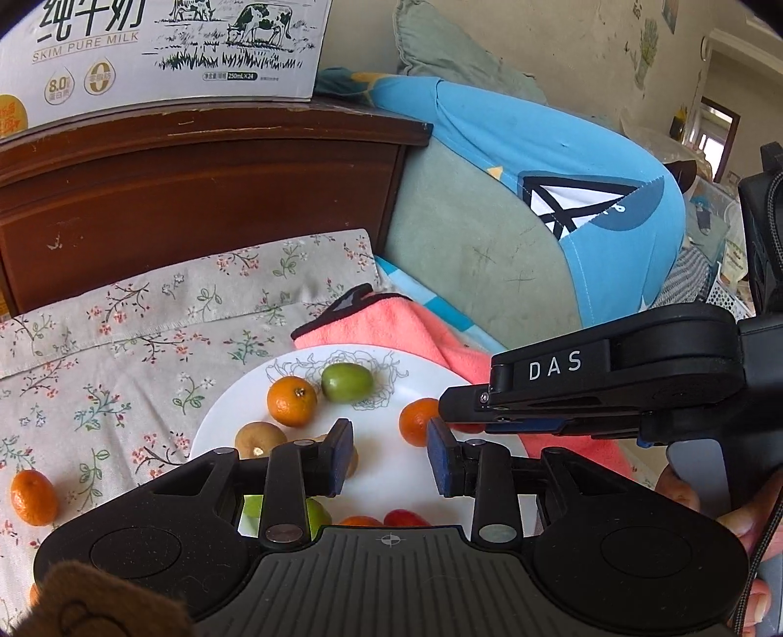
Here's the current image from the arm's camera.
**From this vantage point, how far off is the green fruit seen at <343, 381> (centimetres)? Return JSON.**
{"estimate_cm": 22.8}

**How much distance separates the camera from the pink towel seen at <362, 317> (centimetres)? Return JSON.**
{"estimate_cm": 28.6}

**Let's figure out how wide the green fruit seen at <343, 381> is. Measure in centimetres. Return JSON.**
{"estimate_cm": 3.3}

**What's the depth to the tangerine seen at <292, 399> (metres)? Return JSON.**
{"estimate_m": 0.207}

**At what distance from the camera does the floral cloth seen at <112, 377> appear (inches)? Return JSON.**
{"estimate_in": 8.5}

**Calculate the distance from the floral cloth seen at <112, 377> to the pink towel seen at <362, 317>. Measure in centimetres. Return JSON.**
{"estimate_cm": 20.5}

